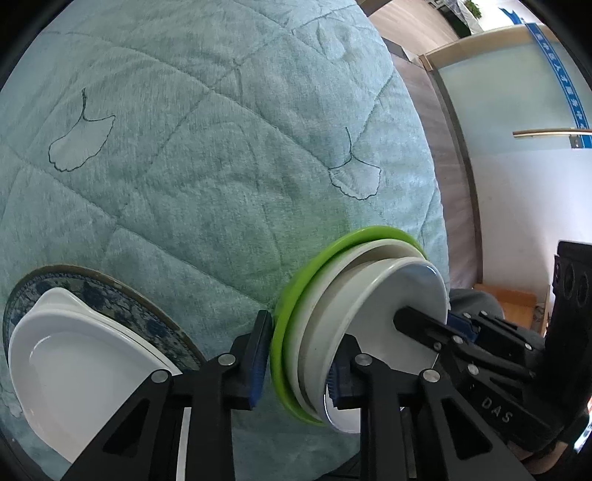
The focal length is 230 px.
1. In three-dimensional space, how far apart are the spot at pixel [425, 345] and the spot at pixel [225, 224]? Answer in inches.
5.4 inches
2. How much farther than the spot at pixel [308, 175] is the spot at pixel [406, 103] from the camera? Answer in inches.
1.7 inches
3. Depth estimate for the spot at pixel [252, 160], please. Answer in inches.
4.6 inches
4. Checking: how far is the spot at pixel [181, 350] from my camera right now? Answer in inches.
4.0 inches
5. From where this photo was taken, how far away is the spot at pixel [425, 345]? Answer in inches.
4.6 inches
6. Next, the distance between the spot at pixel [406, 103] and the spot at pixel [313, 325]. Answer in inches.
9.2 inches
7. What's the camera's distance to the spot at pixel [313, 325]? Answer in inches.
3.4 inches
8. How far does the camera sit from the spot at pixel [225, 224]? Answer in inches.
4.5 inches
